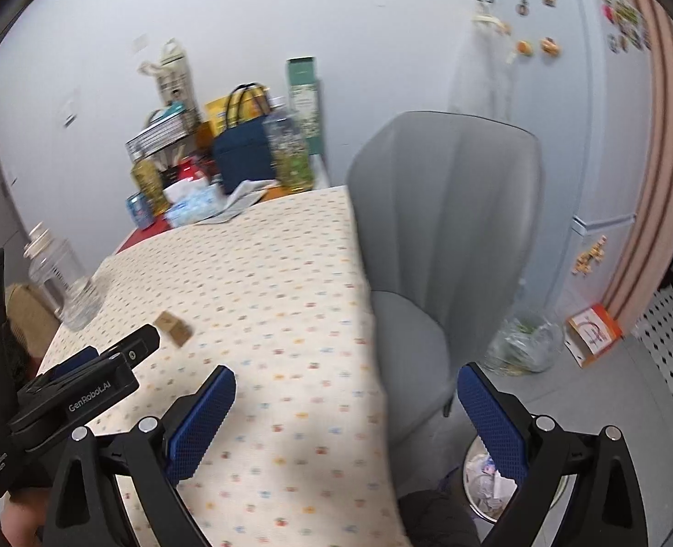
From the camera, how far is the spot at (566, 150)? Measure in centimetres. 59.0 cm
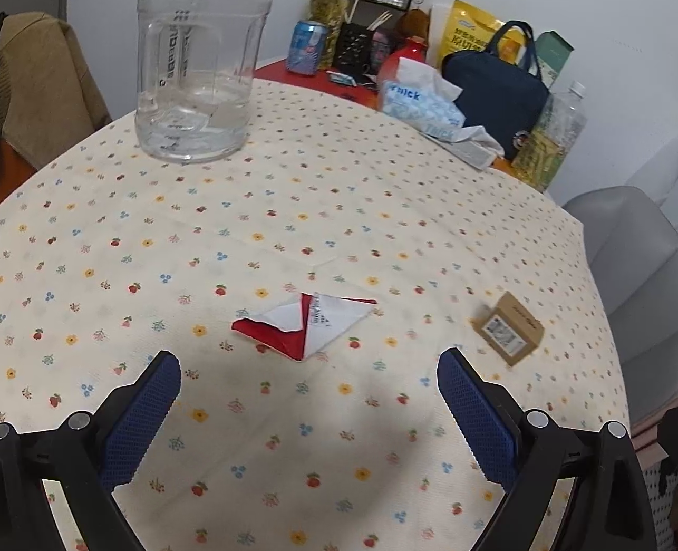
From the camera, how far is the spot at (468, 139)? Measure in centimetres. 53.9 cm
